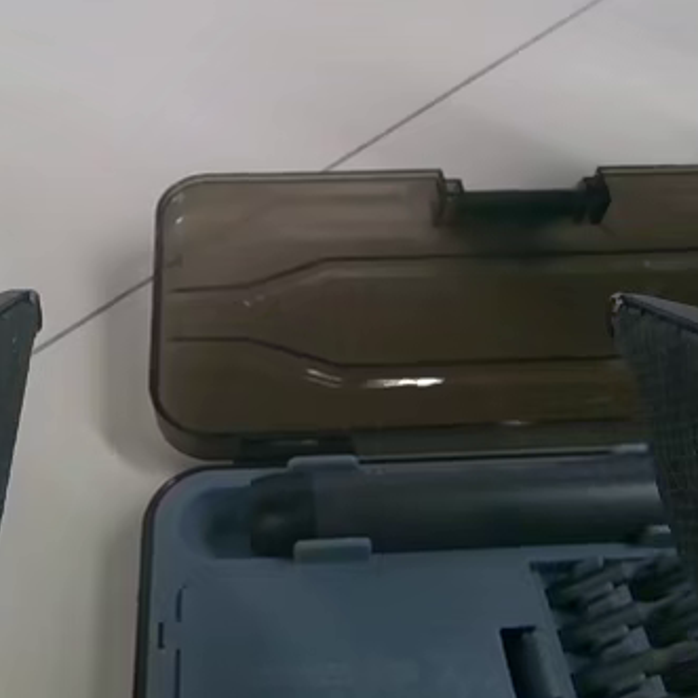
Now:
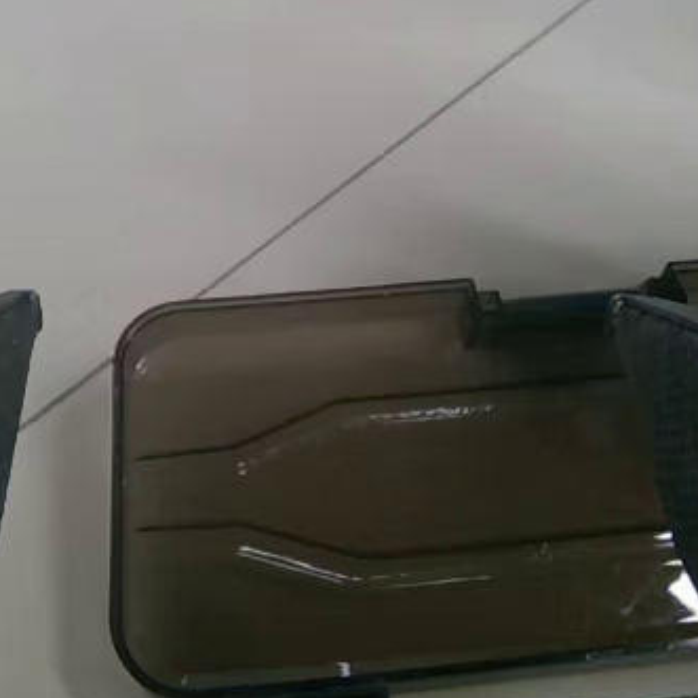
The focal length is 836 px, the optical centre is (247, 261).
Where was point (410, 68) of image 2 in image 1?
[405, 66]
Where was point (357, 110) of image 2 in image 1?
[353, 101]
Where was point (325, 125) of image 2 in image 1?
[323, 113]
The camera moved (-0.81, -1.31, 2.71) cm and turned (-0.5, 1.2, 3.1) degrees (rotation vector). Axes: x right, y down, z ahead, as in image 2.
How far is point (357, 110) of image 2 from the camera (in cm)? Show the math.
Same point in image 1: (353, 101)
Lens distortion: small
With the camera's turn undone = (353, 101) rotated by (0.5, -1.2, -3.1) degrees = (326, 89)
Parallax in x = 326 − 357 = -31 px
Pixels from centre = 326 − 247 = 79 px
Depth = (focal length × move right − pixels from centre × move ahead) / parallax = (836 × (-0.81) − 79 × 2.71) / (-31) = (-677.16 − 214.09) / (-31) = -891.25 / (-31) = 28.8 cm
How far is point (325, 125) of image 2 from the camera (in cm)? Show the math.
Same point in image 1: (323, 113)
Lens distortion: small
With the camera's turn undone = (323, 113) rotated by (0.5, -1.2, -3.1) degrees = (297, 102)
Parallax in x = 297 − 325 = -28 px
Pixels from centre = 297 − 247 = 50 px
Depth = (focal length × move right − pixels from centre × move ahead) / parallax = (836 × (-0.81) − 50 × 2.71) / (-28) = (-677.16 − 135.5) / (-28) = -812.66 / (-28) = 29.0 cm
